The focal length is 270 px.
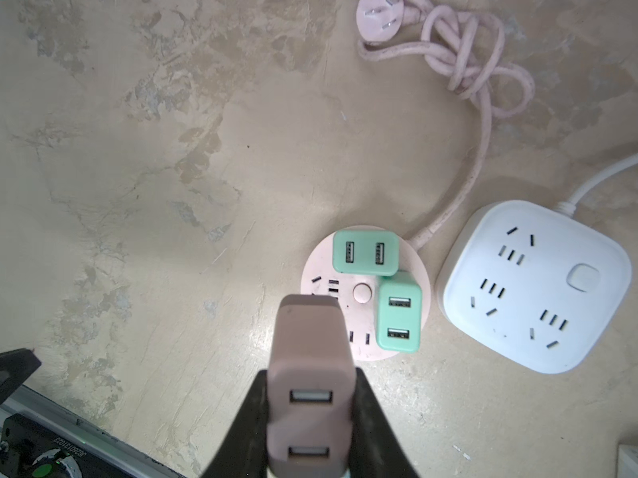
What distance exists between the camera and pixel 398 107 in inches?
9.04

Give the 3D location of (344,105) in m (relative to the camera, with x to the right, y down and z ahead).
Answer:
(0.022, -0.110, 0.237)

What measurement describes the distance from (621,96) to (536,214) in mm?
108

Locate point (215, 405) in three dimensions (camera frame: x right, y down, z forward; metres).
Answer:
(-0.107, 0.159, 0.273)

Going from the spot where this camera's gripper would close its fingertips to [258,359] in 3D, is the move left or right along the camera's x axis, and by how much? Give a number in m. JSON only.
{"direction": "left", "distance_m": 0.055}

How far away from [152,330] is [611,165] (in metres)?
0.42

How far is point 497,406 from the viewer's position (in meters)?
0.23

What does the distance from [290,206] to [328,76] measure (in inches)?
4.47

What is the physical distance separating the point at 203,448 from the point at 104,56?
1.331ft

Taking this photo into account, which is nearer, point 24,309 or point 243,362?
point 243,362

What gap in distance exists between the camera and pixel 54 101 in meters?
0.29

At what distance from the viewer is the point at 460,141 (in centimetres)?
22.3

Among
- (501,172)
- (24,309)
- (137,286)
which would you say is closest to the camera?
(501,172)

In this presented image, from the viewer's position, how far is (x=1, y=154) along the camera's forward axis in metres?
0.31

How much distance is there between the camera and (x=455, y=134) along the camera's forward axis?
0.22 metres

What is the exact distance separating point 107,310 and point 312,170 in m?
0.27

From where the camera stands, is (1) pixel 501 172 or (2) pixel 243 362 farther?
(2) pixel 243 362

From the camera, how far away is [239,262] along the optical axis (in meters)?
0.26

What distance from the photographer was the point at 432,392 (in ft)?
0.77

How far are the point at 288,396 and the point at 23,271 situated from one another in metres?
0.42

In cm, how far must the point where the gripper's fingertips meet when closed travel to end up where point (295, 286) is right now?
15.9

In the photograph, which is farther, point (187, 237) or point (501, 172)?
point (187, 237)

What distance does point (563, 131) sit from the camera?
210 mm

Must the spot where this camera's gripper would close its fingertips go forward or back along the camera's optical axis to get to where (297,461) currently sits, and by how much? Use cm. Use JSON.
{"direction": "back", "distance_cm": 2.4}

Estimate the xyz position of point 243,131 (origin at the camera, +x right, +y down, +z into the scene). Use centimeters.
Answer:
(-7.4, -9.7, 25.5)

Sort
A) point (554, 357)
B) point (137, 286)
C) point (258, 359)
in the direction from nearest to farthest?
point (554, 357) → point (258, 359) → point (137, 286)

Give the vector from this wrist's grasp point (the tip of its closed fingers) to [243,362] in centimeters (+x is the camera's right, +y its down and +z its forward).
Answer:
(-7.0, 6.5, 17.1)
